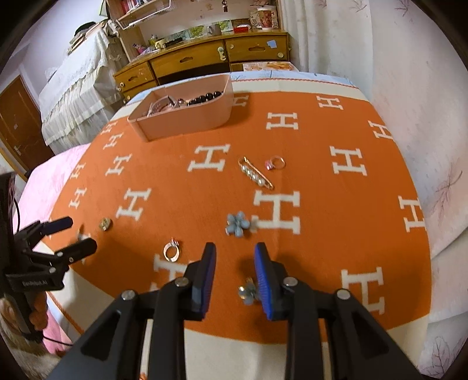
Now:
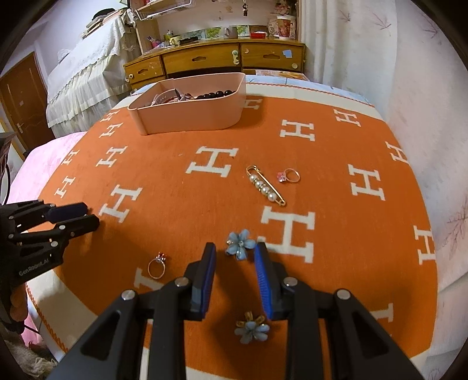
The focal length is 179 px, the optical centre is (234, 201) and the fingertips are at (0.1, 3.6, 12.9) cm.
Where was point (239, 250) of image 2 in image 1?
[236, 228]
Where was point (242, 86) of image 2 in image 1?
[229, 85]
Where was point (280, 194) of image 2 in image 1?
[268, 179]
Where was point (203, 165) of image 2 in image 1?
[202, 163]
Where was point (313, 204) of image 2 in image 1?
[298, 184]
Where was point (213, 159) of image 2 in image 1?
[209, 156]
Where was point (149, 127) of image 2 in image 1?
[149, 134]
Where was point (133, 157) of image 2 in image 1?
[138, 163]
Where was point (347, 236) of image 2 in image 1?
[331, 209]
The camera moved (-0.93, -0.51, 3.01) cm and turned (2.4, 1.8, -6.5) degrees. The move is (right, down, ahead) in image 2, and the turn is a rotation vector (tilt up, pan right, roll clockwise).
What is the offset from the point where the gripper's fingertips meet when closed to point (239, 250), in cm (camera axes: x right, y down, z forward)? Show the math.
Same point in image 1: (236, 228)
Lens distortion: too large to triangulate
Estimated depth ≈ 12.6 cm
Right of the camera = (x - centre x) × depth / focal length = (239 - 234) × 12.6 / 179 = 0.4 cm
Down from the camera = (y - centre y) × depth / focal length = (250 - 201) × 12.6 / 179 = 3.4 cm
From the fingertips = (right, down, depth) - fingertips = (0.4, 3.4, 12.6) - (0.1, 3.6, 12.9) = (0.3, -0.2, -0.3) cm
Would closing now pinch that exact spot? yes
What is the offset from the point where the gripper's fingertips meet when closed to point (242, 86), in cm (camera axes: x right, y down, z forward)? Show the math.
Same point in image 1: (229, 85)
Lens distortion: too large to triangulate
Estimated depth ≈ 22.6 cm
Right of the camera ≈ 1.1 cm
Down from the camera ≈ -17.0 cm
From the fingertips = (right, down, depth) - fingertips = (1.1, -17.0, 22.6) - (0.1, 3.6, 12.9) = (1.0, -20.6, 9.7) cm
Would closing now pinch that exact spot? no
